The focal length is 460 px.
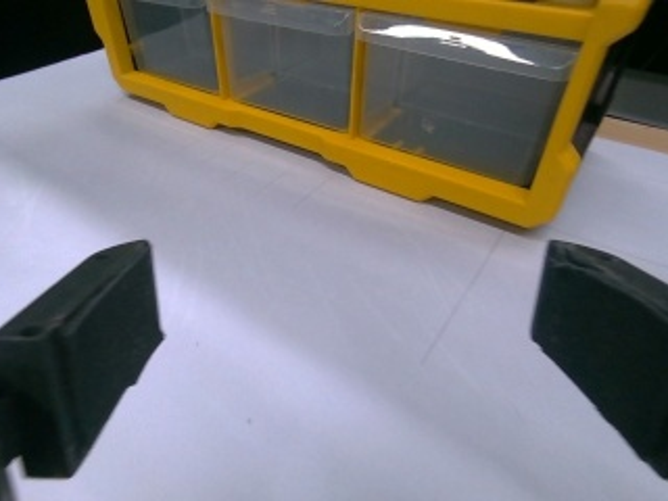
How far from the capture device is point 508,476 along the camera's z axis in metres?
0.17

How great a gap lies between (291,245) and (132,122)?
0.22 m

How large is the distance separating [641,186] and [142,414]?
34.1cm

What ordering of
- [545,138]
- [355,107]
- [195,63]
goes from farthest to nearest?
[195,63]
[355,107]
[545,138]

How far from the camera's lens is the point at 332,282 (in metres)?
0.24

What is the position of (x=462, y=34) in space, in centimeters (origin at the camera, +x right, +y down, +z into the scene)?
(6.4, -10.9, 23.1)

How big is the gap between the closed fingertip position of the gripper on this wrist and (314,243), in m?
0.16

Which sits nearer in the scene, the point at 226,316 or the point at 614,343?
the point at 614,343

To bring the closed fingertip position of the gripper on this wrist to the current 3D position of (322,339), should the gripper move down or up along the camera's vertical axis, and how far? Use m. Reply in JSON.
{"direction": "down", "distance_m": 0.035}

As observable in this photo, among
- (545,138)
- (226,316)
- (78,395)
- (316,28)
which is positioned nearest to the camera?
(78,395)

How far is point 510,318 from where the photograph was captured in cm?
22.8

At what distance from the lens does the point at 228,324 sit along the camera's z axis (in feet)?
0.72

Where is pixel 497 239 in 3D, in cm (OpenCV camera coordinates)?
(9.7, -0.7, 27.5)

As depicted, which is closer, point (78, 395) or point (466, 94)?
point (78, 395)

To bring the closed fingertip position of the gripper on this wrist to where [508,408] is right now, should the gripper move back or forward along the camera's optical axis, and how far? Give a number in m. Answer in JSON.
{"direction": "forward", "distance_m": 0.077}

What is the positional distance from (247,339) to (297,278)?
0.154 feet

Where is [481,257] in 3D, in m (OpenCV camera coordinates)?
(0.083, 0.004, 0.261)

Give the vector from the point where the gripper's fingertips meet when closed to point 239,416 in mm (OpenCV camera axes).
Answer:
(-41, 60, 68)

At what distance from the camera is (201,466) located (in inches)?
6.48

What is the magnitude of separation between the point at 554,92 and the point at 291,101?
0.17 meters

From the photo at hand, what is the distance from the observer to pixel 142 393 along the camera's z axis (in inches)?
7.33

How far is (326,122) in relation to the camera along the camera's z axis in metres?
0.32

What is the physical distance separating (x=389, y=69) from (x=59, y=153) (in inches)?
10.23

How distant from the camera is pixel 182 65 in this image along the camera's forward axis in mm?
371

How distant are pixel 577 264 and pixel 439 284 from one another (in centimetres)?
15.6

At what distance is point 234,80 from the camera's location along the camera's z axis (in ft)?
1.14

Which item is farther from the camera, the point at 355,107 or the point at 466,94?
the point at 355,107
